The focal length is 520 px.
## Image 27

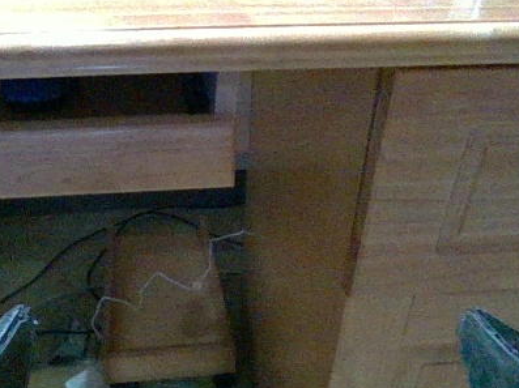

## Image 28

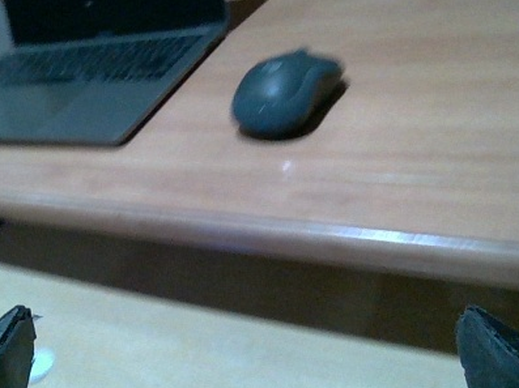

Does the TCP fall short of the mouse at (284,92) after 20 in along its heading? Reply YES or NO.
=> NO
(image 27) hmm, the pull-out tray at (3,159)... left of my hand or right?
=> I'm going with left.
